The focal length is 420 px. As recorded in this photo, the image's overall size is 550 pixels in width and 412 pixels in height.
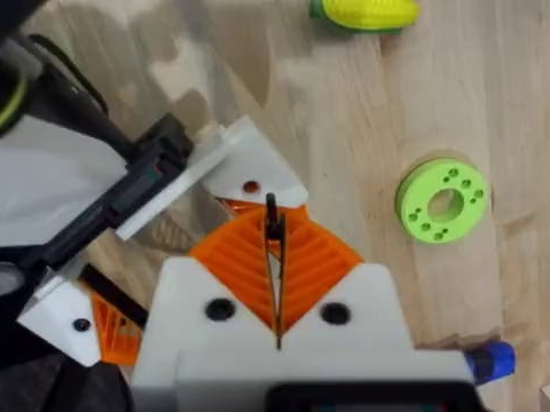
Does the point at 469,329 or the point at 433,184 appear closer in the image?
the point at 433,184

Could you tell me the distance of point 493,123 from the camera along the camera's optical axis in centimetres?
41.4

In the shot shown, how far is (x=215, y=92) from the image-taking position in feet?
1.221

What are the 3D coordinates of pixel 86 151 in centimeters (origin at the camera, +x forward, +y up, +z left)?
(17.1, 2.3, 7.8)

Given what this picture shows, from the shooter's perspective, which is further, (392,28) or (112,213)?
(392,28)

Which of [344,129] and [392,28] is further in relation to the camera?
[344,129]

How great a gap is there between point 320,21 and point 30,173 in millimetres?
288

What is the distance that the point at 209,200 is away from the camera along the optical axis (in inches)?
16.26

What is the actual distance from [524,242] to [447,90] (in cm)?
20.4

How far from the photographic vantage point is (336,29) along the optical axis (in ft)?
1.178

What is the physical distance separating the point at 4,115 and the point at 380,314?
12.0cm

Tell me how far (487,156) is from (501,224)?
85 millimetres

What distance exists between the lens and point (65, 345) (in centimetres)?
24.4

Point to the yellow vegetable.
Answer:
[366, 12]

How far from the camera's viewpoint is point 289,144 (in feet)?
1.308

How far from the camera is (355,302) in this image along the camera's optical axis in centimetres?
14.4

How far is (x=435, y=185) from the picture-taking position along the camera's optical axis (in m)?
0.409

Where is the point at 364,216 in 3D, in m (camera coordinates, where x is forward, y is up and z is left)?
(0.438, -0.011, -0.093)
